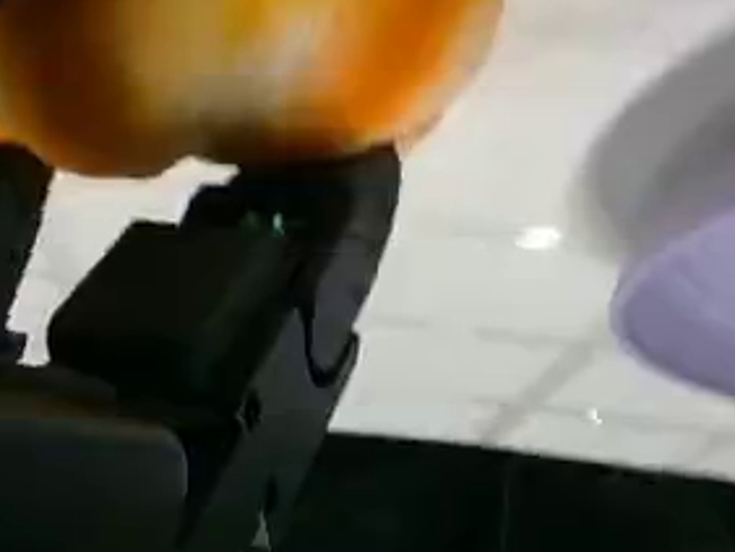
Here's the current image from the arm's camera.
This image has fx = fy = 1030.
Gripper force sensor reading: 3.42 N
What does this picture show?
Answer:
A blurry close view shows a black gripper near a glossy orange and brown object, with part of a light purple rounded item at the right over a pale surface.
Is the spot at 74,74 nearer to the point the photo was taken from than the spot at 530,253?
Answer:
Yes.
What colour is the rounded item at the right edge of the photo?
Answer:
It is light purple.
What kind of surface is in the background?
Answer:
A shiny white tiled surface
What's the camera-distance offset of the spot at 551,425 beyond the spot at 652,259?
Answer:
26.5 cm.
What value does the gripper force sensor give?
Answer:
The gripper force sensor reads 3.42 N.
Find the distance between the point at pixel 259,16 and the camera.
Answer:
11.2 cm.
